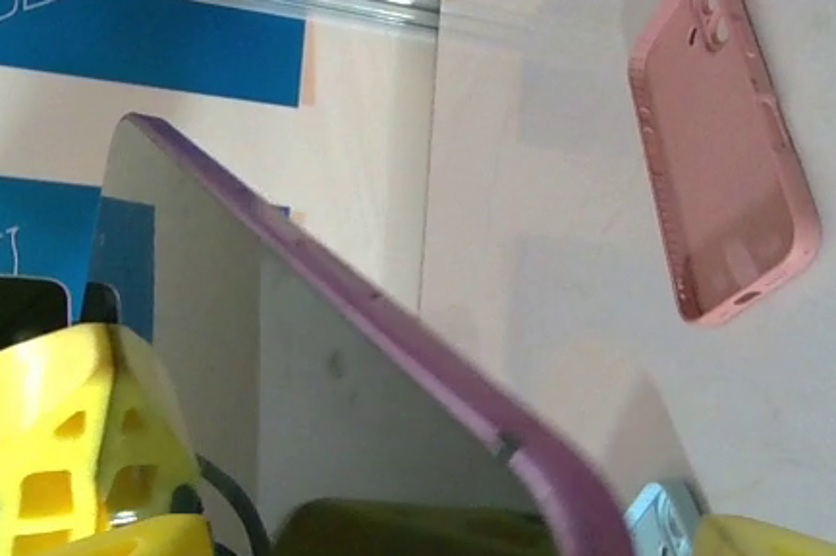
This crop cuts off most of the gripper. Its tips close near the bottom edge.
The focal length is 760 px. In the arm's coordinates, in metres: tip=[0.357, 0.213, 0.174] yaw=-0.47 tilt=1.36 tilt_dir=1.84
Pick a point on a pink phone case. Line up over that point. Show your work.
Pink phone case: pixel (724, 145)
Where the gripper would land: (453, 553)
Error right in the picture ≈ -0.130 m, after correcting for the viewing angle (in raw pixels, the point is right of the landing spot)
Error up in the picture ≈ 0.157 m
Picture right, in the arm's axes = (cos(yaw), sin(yaw)) = (cos(-0.47), sin(-0.47)) = (0.892, -0.453)
Picture up, in the arm's axes = (-sin(yaw), cos(yaw)) = (0.453, 0.892)
Move = error right · picture right + error up · picture up = -0.130 · (0.892, -0.453) + 0.157 · (0.453, 0.892) = (-0.045, 0.199) m
New position = tip + move = (0.357, 0.213) + (-0.045, 0.199) = (0.312, 0.412) m
Length of the move = √((-0.045)² + 0.199²) = 0.204 m
Lined up before moving (within 0.02 m)? 0.204 ≥ 0.02, so no
